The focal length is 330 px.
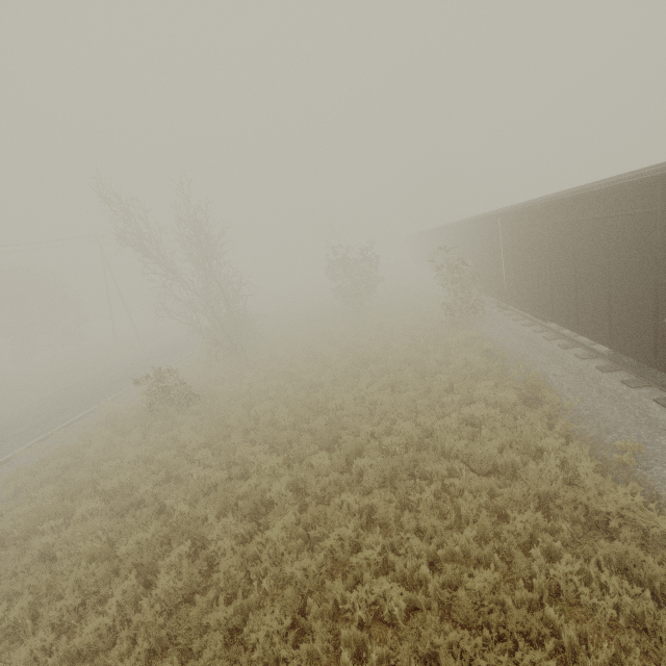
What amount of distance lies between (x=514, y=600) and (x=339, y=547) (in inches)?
107

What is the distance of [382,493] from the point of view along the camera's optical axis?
691 centimetres

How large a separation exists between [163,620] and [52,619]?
2396mm

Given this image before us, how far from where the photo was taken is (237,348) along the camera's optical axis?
64.8ft

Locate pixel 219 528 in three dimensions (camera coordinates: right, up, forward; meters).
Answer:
(-2.31, -3.96, 6.75)

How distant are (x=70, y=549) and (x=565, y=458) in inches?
428

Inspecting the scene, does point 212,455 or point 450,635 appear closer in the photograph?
point 450,635

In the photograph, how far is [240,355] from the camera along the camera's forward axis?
19844 millimetres

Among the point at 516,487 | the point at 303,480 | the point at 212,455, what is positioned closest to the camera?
the point at 516,487

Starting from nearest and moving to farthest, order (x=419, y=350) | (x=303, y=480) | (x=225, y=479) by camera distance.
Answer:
1. (x=303, y=480)
2. (x=225, y=479)
3. (x=419, y=350)

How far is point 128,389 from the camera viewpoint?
19.1m

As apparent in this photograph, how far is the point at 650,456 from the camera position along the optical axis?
6.20m

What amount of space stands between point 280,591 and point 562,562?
14.6 ft

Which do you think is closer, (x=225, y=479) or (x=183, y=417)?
(x=225, y=479)

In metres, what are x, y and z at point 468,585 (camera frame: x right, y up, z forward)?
(1.96, -3.64, 4.80)

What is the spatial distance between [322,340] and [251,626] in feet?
50.1

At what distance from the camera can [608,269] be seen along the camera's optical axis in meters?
7.46

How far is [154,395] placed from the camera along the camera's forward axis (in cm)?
1380

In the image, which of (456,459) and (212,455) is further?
(212,455)

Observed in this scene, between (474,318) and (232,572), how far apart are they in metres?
15.5
